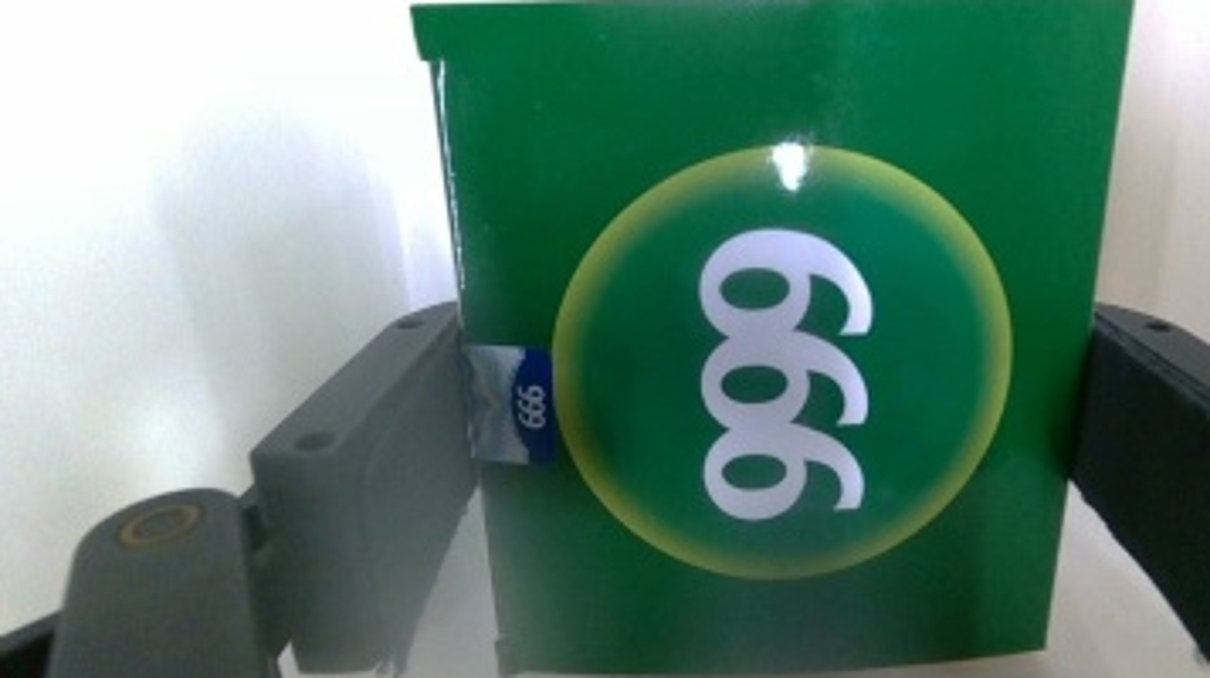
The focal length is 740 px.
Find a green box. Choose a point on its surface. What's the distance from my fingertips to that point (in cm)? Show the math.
Where the fingertips would meet: at (762, 337), depth: about 11.2 cm
Green box: at (777, 184), depth: about 7.8 cm
Ahead = object depth - fingertip depth = 7.8 - 11.2 = -3.4 cm
Right of the fingertips: about -0.1 cm
Down from the fingertips: about -1.8 cm
Straight-line distance = sqrt(ahead^2 + right^2 + down^2) = sqrt((-3.4)^2 + (-0.1)^2 + (-1.8)^2) = 3.8 cm
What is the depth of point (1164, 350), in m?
0.080
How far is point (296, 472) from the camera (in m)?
0.064
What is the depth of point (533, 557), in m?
0.091
